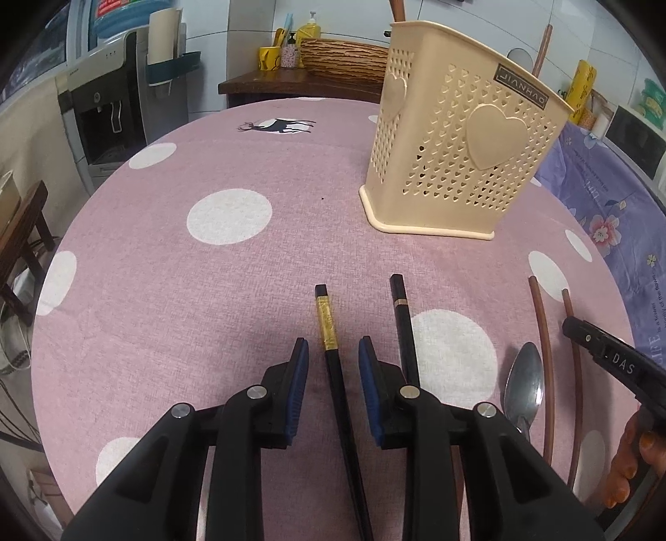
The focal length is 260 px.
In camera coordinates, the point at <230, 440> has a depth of 5.4 centimeters.
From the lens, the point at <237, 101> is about 63.9 centimeters away.
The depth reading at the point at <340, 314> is 14.5 centimeters.
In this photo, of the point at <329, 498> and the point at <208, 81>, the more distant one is the point at <208, 81>.
